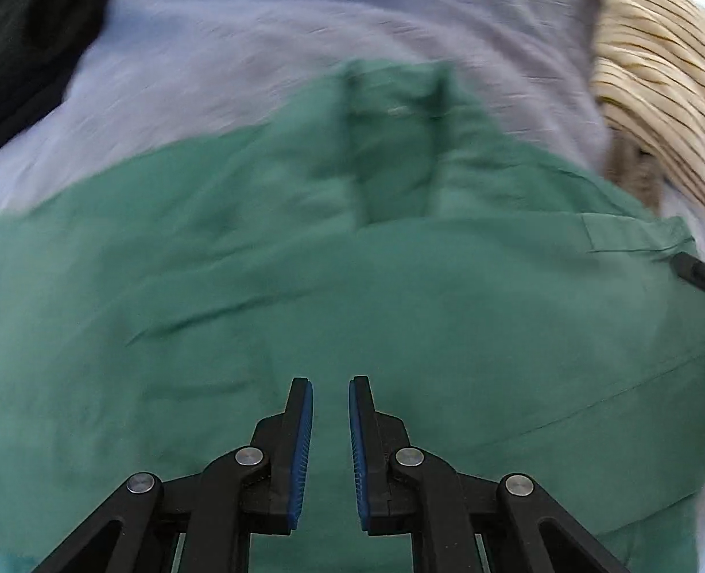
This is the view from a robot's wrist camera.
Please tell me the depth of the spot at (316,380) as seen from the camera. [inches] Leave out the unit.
5.5
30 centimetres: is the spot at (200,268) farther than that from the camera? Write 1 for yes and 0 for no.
0
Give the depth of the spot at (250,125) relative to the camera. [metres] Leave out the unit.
0.205
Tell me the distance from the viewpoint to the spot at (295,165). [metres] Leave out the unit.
0.178
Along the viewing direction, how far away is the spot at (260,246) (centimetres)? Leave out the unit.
15.3
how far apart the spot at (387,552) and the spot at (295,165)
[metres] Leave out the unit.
0.192
